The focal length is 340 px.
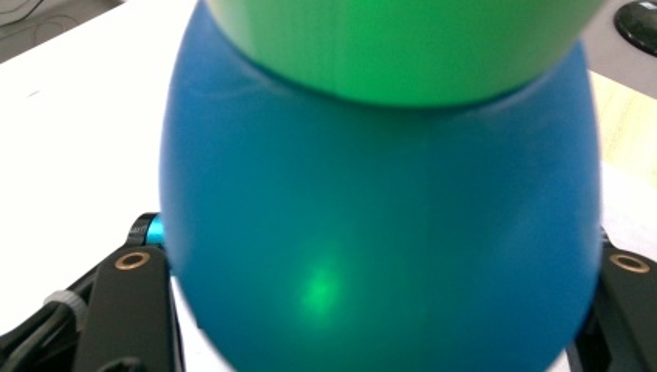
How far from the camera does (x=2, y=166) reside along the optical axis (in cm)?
22.7

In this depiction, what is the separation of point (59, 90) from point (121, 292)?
28.0 centimetres

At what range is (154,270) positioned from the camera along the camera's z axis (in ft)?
0.235

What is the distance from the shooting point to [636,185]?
23.6 cm

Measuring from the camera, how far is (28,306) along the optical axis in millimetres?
182

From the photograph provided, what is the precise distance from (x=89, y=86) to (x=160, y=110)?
69 mm

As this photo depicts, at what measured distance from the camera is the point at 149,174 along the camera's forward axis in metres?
0.227

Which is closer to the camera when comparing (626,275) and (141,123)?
(626,275)

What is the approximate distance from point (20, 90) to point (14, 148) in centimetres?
6.0

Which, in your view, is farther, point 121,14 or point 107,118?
point 121,14

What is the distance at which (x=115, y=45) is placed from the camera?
29.3 centimetres

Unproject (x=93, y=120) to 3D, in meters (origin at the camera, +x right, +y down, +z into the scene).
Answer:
(-0.176, -0.049, 0.250)

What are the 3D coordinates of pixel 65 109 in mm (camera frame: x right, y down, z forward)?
(-201, -59, 254)

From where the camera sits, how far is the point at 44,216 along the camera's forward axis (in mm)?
209

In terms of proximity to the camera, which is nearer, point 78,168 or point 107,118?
point 78,168

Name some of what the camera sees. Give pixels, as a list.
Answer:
- blue bottle (380, 233)

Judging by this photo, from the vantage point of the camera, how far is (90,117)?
251 millimetres
